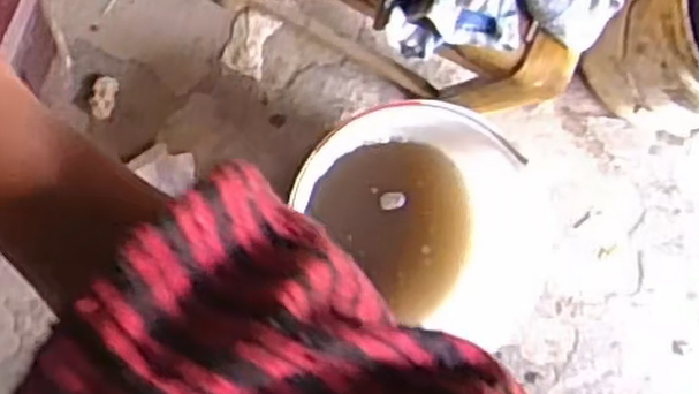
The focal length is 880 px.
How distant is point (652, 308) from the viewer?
1.231m

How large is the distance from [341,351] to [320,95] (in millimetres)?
934

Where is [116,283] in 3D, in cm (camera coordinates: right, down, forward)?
(-6.1, 2.3, 22.9)

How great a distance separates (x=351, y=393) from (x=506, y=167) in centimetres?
78.7

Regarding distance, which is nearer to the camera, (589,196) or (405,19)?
(405,19)

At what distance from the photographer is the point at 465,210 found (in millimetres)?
1065

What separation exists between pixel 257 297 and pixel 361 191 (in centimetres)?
83.2

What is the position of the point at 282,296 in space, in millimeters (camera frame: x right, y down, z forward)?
(-18, 26, 239)

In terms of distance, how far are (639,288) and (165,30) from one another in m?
0.702

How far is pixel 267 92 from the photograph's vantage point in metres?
1.142

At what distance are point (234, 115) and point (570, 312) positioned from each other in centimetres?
50.3

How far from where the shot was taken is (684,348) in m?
1.230

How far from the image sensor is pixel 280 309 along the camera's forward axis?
0.236m

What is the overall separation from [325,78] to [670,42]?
421 millimetres

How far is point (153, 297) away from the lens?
9.15 inches

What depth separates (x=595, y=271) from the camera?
1.215 meters

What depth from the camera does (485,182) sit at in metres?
1.046

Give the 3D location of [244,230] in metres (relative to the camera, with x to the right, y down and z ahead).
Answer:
(-0.031, 0.010, 0.261)

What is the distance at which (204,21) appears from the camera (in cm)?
110.7
